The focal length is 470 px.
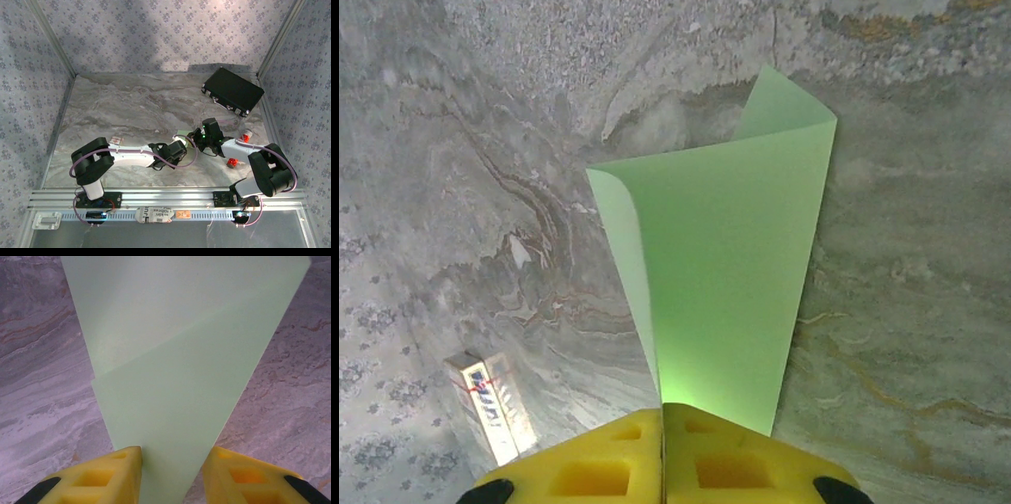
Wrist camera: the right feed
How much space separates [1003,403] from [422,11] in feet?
0.907

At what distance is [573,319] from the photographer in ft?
0.695

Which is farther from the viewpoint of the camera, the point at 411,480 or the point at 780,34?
the point at 411,480

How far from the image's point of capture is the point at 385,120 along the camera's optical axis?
0.355 m

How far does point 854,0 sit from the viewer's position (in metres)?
0.081

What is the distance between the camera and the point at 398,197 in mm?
418

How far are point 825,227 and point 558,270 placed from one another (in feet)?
0.446

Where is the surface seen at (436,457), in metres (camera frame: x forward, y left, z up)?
(0.655, 0.344, -0.295)

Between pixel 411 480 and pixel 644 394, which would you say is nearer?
pixel 644 394

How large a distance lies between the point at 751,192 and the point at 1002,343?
53 millimetres

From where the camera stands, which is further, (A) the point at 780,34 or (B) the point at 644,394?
(B) the point at 644,394

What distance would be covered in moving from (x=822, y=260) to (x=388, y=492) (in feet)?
2.418

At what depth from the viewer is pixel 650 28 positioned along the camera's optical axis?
0.386ft

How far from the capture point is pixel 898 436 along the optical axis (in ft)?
0.341

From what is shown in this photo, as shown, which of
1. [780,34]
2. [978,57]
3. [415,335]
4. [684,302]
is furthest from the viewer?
[415,335]

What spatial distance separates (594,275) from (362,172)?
0.475 m

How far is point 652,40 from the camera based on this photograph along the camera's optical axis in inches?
4.69

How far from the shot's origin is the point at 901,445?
0.104m

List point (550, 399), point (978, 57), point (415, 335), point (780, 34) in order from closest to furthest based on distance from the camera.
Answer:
point (978, 57) < point (780, 34) < point (550, 399) < point (415, 335)

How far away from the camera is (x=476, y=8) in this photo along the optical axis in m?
0.185

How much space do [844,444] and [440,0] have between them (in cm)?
23.7

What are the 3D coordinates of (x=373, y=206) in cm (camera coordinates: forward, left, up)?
(53.0, 35.3, 5.3)

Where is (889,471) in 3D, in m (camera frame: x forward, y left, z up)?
(0.109, -0.050, -0.051)
